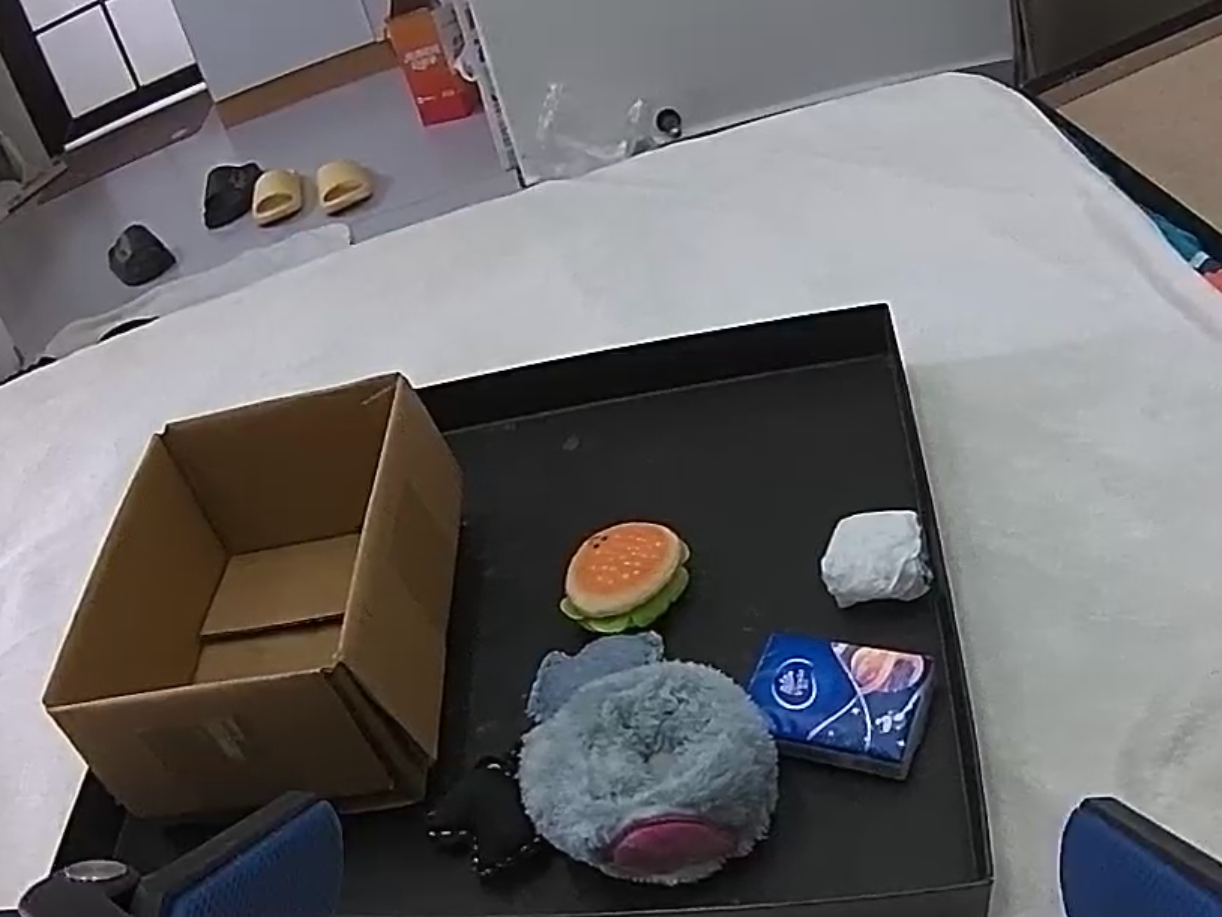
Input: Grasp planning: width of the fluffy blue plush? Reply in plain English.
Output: From the image, the width of the fluffy blue plush is estimated at 9.8 centimetres.
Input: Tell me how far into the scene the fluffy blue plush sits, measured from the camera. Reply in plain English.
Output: The camera is separated from the fluffy blue plush by 41.8 centimetres.
